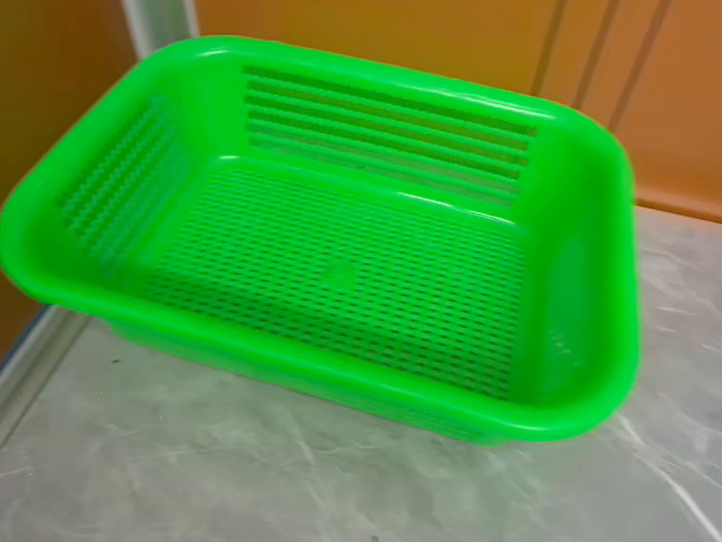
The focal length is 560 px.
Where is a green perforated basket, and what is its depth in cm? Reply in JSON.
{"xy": [355, 230], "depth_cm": 46.3}
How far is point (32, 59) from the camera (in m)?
0.39
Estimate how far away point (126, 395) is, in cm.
36.5
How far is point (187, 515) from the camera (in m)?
0.32
